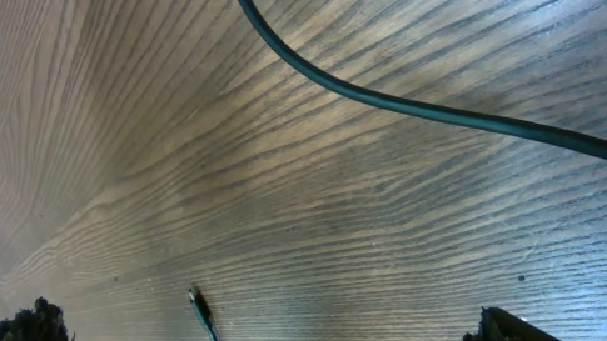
Which object has the greater depth, the spot at pixel (557, 219) or the spot at pixel (182, 219)?
A) the spot at pixel (557, 219)
B) the spot at pixel (182, 219)
B) the spot at pixel (182, 219)

Which one is more in the foreground, the spot at pixel (582, 26) or the spot at pixel (274, 257)?
A) the spot at pixel (274, 257)
B) the spot at pixel (582, 26)
B) the spot at pixel (582, 26)

Of the spot at pixel (39, 272) and the spot at pixel (227, 332), which sits deeper in the scene?
A) the spot at pixel (227, 332)
B) the spot at pixel (39, 272)
B) the spot at pixel (39, 272)

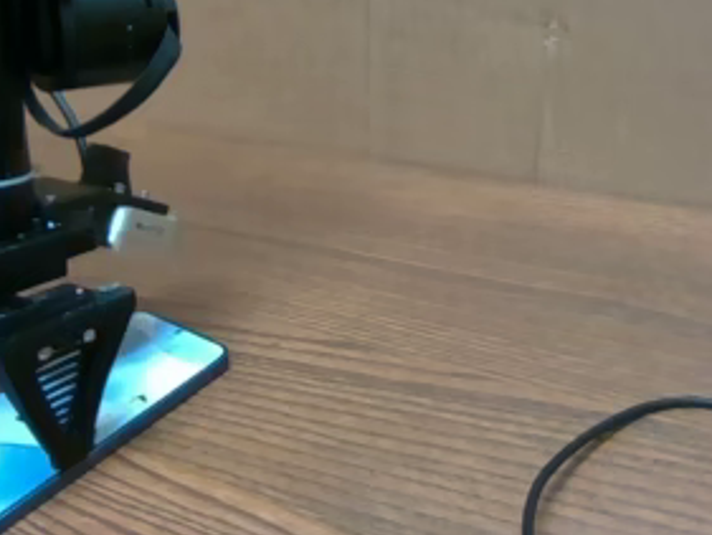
Which object has the greater depth, the spot at pixel (74, 358) or the spot at pixel (350, 79)?
A) the spot at pixel (350, 79)
B) the spot at pixel (74, 358)
A) the spot at pixel (350, 79)

Which one is more in the foreground, the spot at pixel (662, 171) or the spot at pixel (145, 74)?
A) the spot at pixel (662, 171)
B) the spot at pixel (145, 74)
B) the spot at pixel (145, 74)

Of the spot at pixel (49, 54) and the spot at pixel (447, 363), which sits deeper in the scene?
A) the spot at pixel (49, 54)
B) the spot at pixel (447, 363)
B) the spot at pixel (447, 363)

